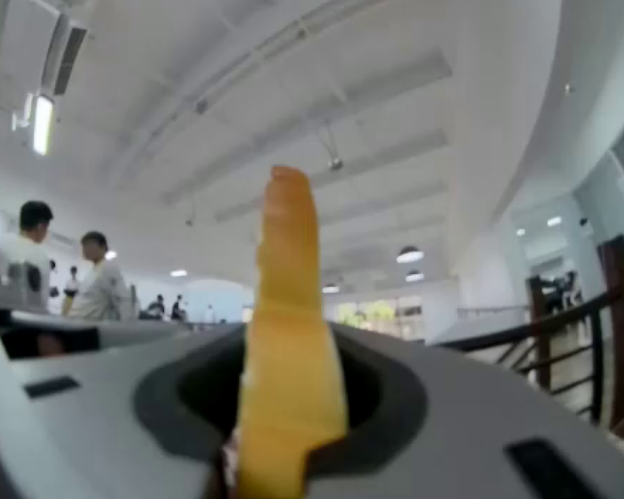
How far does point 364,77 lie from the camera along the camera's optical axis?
2088 millimetres

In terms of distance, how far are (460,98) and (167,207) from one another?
578.7 centimetres

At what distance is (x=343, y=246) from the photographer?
7166 millimetres

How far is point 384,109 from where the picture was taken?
2.622m

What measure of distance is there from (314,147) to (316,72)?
1361 mm

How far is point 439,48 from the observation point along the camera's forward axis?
166.8 cm

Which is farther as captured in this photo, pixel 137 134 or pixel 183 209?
pixel 183 209

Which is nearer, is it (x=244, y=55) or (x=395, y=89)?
(x=244, y=55)

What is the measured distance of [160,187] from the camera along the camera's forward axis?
148.78 inches

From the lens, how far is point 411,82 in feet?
6.625

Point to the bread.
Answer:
[289, 342]

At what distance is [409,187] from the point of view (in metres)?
4.518

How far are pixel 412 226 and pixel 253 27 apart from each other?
6.028 meters

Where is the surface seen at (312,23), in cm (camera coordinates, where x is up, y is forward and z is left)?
(204.2, 131.7, -8.3)

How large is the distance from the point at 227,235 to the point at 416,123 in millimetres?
5337

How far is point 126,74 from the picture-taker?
1.381 meters

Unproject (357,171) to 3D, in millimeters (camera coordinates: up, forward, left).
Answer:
(1434, 3821, -875)

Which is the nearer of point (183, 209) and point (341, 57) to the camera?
point (341, 57)
